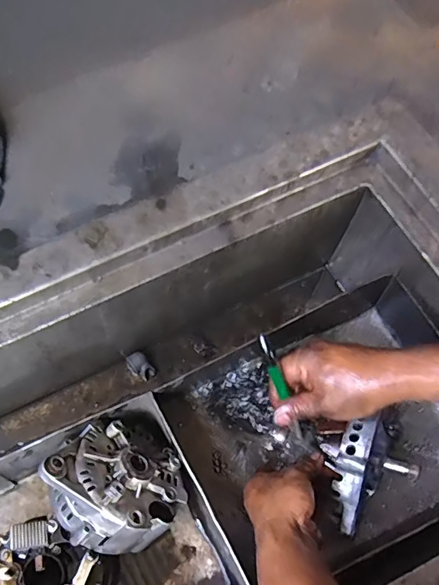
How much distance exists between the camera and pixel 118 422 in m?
0.519

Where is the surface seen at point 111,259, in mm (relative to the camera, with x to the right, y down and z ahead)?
(-118, -33, 527)

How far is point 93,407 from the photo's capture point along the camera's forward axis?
2.110 ft

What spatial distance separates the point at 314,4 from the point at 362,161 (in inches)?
8.53

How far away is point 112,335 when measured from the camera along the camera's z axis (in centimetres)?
60.9

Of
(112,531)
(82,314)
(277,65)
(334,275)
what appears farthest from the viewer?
(334,275)

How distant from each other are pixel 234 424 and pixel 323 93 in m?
0.418

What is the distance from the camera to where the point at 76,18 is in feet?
1.922

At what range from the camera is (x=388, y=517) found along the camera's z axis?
22.74 inches

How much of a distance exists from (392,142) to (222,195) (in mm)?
212

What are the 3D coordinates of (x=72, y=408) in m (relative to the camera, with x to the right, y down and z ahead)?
(-0.208, 0.163, 0.645)

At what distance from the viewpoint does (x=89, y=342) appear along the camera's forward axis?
0.590 m

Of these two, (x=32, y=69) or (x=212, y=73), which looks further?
(x=212, y=73)

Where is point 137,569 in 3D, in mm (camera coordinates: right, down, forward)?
(-109, 377, 591)

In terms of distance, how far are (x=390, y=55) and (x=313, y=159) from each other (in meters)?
0.174

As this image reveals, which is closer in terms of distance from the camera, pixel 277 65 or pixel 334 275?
pixel 277 65

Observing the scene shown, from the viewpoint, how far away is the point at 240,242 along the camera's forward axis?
0.590 meters

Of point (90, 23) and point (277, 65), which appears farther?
point (277, 65)

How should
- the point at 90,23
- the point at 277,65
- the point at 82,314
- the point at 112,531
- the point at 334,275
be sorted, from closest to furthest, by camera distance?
the point at 112,531 < the point at 82,314 < the point at 90,23 < the point at 277,65 < the point at 334,275

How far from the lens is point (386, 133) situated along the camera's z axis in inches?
24.98

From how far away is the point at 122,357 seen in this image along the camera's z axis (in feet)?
2.204

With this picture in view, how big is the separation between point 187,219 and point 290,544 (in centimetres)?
35.3

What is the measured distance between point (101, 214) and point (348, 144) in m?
0.299
